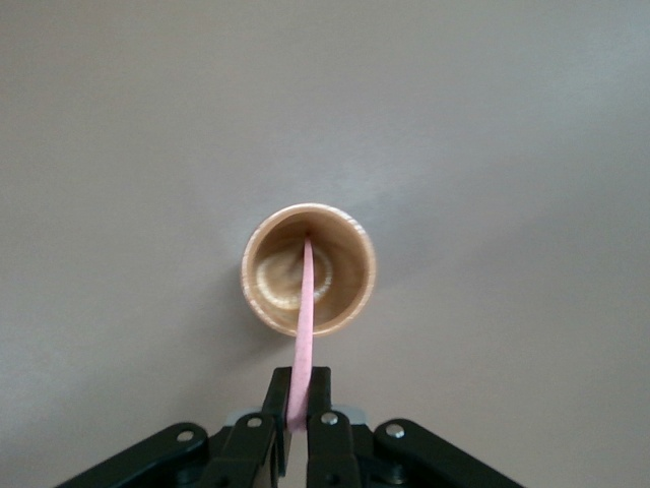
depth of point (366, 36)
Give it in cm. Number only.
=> 37.2
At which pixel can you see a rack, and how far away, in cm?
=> Not visible
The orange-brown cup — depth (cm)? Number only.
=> 27.4
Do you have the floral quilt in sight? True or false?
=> False
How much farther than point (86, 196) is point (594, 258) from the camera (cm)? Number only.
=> 6.2
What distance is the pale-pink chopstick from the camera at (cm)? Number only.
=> 20.7
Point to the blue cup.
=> Blue cup not found
